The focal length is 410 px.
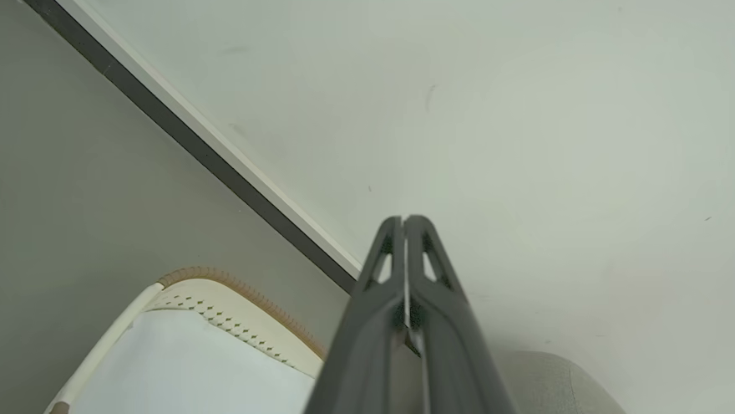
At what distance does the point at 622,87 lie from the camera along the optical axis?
497 mm

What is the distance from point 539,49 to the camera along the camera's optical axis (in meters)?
0.491

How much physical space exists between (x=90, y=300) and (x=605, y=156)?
679mm

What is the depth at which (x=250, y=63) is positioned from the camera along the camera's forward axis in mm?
573

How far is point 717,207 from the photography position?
1.855 feet

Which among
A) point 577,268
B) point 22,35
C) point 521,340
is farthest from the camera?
point 521,340

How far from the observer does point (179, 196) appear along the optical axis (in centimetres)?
62.9

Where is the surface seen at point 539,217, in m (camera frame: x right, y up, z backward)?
(0.275, -0.018, -0.634)

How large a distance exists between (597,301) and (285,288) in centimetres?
55.8

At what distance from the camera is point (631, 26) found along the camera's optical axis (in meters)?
0.456

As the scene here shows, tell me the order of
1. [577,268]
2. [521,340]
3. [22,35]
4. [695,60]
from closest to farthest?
[695,60] → [22,35] → [577,268] → [521,340]

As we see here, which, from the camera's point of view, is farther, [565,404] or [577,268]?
[577,268]

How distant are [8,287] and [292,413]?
0.331 meters

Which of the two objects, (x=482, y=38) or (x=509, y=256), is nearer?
(x=482, y=38)

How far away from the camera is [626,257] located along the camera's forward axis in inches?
25.46

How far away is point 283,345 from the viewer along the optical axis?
0.500 metres

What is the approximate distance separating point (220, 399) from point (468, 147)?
17.61 inches

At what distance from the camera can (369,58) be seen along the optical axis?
53.7 cm

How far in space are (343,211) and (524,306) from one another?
1.267ft

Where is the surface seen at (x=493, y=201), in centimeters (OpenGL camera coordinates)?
(20.0, 0.9, -63.2)

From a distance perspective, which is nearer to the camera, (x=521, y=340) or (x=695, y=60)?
(x=695, y=60)

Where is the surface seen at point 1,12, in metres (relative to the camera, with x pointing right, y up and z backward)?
(-0.485, 0.258, -0.542)

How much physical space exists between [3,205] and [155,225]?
0.165 metres
